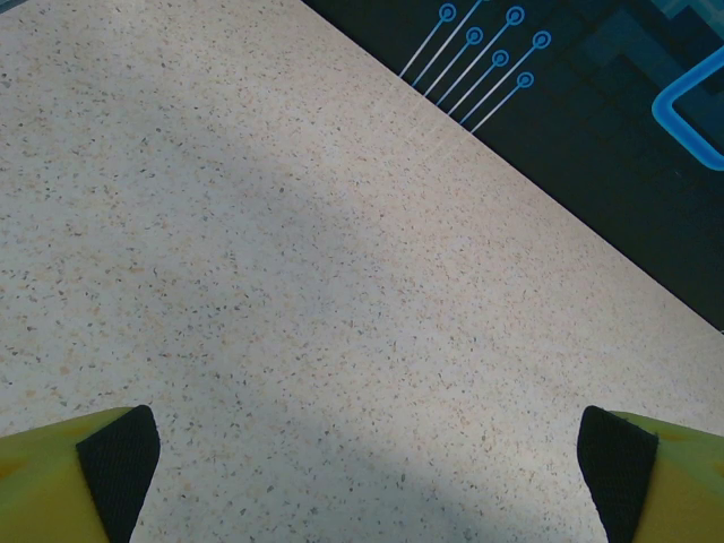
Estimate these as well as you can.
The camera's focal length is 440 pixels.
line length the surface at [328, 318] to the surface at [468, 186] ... 9.9 inches
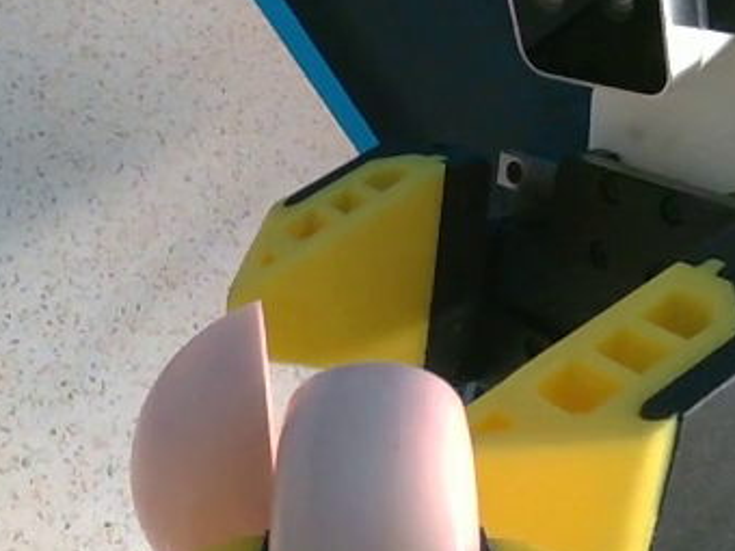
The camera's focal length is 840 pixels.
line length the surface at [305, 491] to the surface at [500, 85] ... 24.2 inches
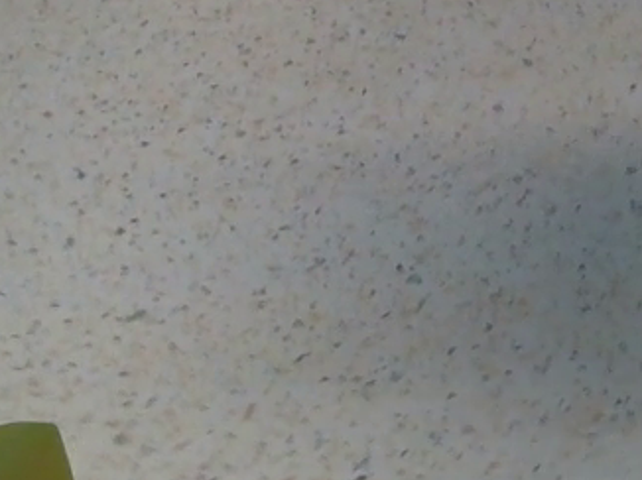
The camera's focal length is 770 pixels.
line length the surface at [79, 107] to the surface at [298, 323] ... 6.0 inches
